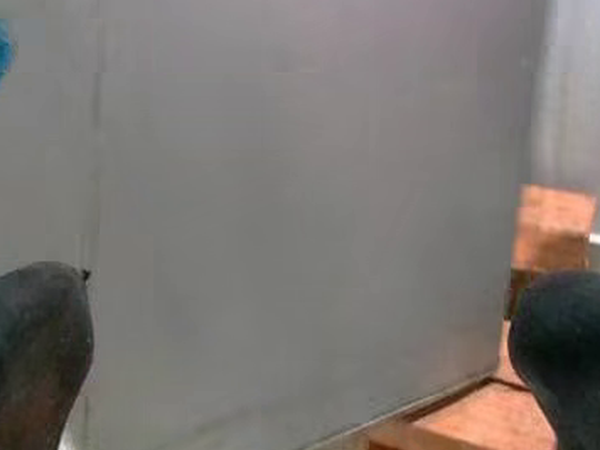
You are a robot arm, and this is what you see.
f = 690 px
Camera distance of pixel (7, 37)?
The range from the camera to pixel (7, 37) is 35 centimetres.
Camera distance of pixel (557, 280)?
The range from the camera to pixel (557, 280) is 10 centimetres.
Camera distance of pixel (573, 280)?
The range from the camera to pixel (573, 280) is 10 centimetres.
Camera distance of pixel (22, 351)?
The range from the camera to pixel (22, 351) is 7 centimetres.
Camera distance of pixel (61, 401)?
The range from the camera to pixel (61, 401) is 9 centimetres.
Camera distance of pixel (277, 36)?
The range from the camera to pixel (277, 36) is 45 centimetres.
